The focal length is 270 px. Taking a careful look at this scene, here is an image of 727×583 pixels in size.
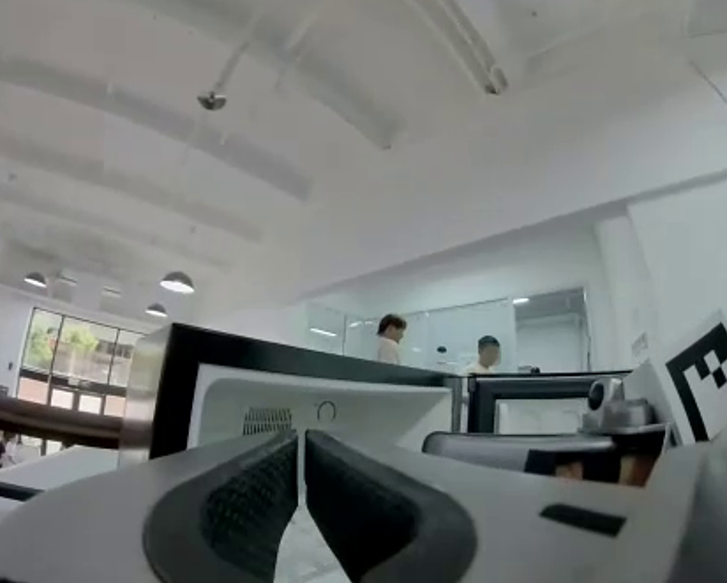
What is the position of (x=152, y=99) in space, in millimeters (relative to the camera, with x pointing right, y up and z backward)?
(-1984, 2004, -1815)

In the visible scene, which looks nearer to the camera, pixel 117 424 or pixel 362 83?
pixel 117 424

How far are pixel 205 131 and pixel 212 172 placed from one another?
0.557 m

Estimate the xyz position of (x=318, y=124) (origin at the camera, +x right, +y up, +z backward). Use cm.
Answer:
(-41.1, 178.5, -257.2)

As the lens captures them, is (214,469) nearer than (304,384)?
Yes

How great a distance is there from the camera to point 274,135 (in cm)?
264.0

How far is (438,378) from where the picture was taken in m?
0.353

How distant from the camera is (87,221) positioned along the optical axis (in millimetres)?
2704

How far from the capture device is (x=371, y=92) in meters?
2.244

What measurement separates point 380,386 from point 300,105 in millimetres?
2903

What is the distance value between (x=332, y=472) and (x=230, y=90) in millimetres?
3050

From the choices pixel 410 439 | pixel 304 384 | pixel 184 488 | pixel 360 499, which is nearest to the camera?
pixel 184 488

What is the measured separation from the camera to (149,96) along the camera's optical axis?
5.794ft

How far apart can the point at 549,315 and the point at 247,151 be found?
435.3 centimetres

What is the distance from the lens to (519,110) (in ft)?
6.650

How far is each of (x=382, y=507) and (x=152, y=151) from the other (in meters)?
3.730

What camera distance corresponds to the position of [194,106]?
2.043m

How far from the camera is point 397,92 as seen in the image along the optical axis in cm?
224.4

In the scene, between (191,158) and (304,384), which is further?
(191,158)

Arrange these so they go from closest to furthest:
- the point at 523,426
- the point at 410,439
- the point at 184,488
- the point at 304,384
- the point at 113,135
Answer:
1. the point at 184,488
2. the point at 304,384
3. the point at 523,426
4. the point at 410,439
5. the point at 113,135

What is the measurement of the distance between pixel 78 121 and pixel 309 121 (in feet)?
8.729

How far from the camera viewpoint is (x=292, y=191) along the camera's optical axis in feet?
11.293

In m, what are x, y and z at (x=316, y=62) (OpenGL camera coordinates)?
(-0.302, 1.988, -1.901)
